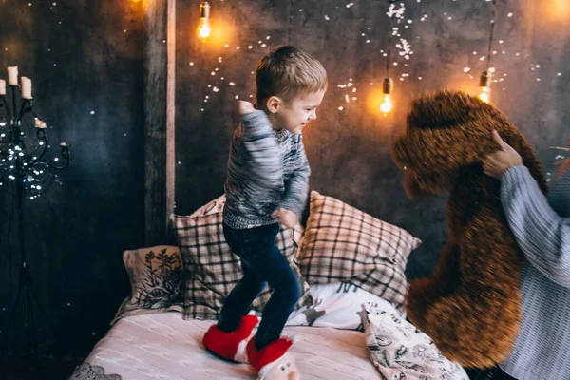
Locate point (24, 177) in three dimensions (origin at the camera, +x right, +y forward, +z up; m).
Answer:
(-1.46, 2.49, 0.07)

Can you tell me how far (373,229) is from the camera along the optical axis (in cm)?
242

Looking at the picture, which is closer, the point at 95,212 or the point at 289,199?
the point at 289,199

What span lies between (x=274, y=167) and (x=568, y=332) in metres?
0.85

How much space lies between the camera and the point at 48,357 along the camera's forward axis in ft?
9.14

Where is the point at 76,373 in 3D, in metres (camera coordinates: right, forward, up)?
(-0.78, 1.65, -0.69)

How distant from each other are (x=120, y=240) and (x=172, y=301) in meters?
0.73

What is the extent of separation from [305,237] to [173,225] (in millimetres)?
708

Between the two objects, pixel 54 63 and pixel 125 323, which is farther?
pixel 54 63

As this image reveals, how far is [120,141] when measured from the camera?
264cm

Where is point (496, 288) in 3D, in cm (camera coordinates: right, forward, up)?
(49, 102, -23)

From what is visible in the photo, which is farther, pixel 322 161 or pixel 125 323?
pixel 322 161

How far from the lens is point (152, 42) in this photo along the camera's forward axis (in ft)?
7.94

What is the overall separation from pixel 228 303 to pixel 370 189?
1.25 metres

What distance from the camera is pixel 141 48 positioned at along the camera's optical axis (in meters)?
2.56

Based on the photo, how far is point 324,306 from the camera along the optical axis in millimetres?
2176

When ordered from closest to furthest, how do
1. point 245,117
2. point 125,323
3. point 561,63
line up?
point 245,117, point 125,323, point 561,63

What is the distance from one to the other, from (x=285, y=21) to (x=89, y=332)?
2.25m

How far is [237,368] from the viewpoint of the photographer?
5.70 ft

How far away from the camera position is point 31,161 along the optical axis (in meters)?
2.58

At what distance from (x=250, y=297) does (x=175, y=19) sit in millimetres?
1687

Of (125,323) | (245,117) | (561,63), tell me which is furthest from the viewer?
(561,63)

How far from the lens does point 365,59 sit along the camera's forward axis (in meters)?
2.52
